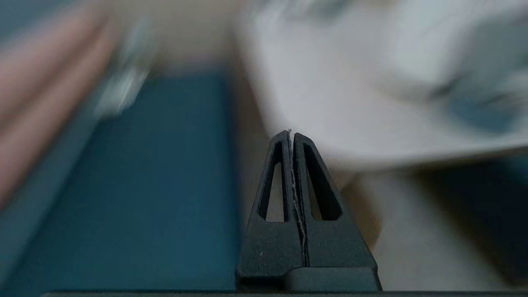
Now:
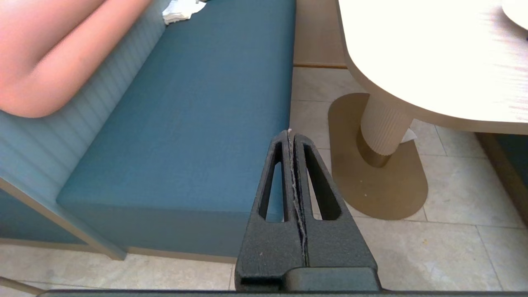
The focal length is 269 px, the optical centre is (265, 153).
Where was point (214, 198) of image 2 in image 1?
[176, 275]
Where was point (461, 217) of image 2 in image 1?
[416, 238]
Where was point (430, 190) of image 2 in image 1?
[384, 218]
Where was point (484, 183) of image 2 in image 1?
[426, 202]
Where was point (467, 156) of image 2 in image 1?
[406, 180]
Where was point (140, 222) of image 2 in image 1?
out of view
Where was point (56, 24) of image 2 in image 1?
out of view
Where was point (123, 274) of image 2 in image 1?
out of view
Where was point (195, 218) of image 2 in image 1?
out of view
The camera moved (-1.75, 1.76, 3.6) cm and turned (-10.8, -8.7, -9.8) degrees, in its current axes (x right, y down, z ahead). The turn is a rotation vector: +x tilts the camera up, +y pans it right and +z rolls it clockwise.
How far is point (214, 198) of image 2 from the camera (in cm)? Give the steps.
Same point in image 1: (176, 275)
Lens distortion: small
Corrected for the turn = (176, 275) rotated by (10.8, 8.7, 9.8) degrees = (210, 203)
Disparity in y = 203 - 198 = 5 px, too small to triangulate
Depth ≈ 54.9 cm
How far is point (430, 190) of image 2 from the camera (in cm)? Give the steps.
Same point in image 1: (384, 218)
Lens distortion: small
Corrected for the turn = (384, 218) rotated by (10.8, 8.7, 9.8) degrees = (422, 193)
Disparity in x = 422 - 430 = -8 px, too small to triangulate
Depth ≈ 109.9 cm
